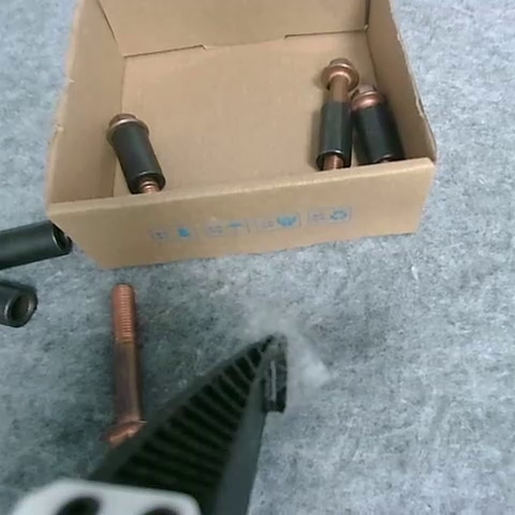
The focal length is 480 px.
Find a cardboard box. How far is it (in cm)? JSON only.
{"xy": [219, 75], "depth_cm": 28.6}
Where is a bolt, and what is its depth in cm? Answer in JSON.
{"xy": [129, 421], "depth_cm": 19.0}
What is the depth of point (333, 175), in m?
0.19
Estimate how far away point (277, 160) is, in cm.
25.7
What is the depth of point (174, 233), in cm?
20.7
